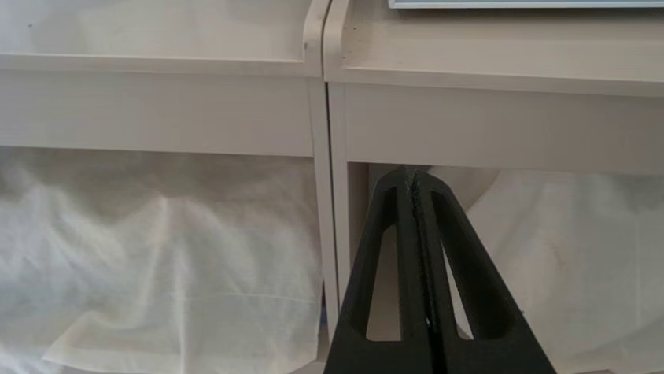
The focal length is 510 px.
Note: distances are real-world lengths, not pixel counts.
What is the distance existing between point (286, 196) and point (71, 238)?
1.025ft

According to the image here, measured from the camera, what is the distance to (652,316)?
26.44 inches

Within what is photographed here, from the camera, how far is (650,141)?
0.43 metres

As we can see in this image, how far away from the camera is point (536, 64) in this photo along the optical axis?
0.42m

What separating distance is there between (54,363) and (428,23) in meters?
0.73

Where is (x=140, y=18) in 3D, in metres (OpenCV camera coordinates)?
(-0.180, -0.159, 0.505)

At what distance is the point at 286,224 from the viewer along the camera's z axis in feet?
2.42

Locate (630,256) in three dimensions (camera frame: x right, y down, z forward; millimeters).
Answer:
(397, 92, 652)

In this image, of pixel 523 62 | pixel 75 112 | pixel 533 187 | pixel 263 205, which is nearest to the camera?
pixel 523 62

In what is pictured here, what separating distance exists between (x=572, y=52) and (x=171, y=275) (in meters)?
0.59

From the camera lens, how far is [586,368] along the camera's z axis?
2.347ft

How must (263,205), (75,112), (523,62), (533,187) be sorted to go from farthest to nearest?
(263,205), (533,187), (75,112), (523,62)

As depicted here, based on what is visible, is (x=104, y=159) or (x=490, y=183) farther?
(x=104, y=159)

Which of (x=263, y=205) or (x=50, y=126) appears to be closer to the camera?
(x=50, y=126)

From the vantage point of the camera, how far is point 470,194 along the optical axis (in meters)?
0.66

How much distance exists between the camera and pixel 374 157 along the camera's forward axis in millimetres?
488

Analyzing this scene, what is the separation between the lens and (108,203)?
743 millimetres

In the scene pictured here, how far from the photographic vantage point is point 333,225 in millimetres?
563

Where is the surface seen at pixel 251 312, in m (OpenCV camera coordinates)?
(-0.118, 0.185, 0.764)

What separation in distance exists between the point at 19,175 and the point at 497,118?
700 mm

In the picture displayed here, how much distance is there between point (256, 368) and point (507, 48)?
572 mm

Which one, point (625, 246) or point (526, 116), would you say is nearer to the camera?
point (526, 116)

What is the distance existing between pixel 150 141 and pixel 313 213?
0.961 ft
